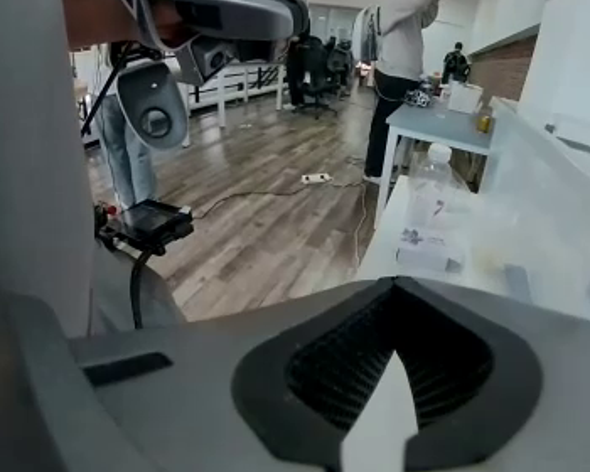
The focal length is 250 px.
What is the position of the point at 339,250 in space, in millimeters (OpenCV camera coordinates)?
(251, 87, 1507)

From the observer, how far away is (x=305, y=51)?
3046 millimetres

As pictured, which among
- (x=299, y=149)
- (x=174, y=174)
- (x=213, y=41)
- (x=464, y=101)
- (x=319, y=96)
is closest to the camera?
(x=213, y=41)

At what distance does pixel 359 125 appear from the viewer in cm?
322.8

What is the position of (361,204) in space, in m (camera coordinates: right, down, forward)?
(0.473, -0.217, 1.825)

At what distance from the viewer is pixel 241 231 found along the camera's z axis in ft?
5.41

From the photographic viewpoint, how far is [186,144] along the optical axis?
101.09 inches

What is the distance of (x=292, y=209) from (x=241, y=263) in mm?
541

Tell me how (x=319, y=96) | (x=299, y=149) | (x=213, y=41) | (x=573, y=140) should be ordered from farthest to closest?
(x=319, y=96) > (x=299, y=149) > (x=573, y=140) > (x=213, y=41)

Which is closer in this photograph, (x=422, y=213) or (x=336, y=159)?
(x=422, y=213)

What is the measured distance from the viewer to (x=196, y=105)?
3310mm

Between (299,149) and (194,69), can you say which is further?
(299,149)

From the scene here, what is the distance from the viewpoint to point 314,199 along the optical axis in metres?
1.89

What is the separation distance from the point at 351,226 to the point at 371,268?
4.129 ft

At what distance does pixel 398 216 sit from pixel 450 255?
16.7cm

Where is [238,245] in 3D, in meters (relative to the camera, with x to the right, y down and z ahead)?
(-0.322, 0.056, 1.571)

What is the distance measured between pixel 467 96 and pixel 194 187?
6.976 ft

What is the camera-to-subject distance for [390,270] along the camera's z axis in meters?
0.41

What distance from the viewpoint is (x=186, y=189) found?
6.537 ft

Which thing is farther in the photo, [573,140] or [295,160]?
[295,160]

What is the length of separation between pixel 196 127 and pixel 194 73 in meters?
3.17

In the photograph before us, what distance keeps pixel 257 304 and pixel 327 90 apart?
328.4 centimetres

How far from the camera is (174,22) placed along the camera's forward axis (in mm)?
166
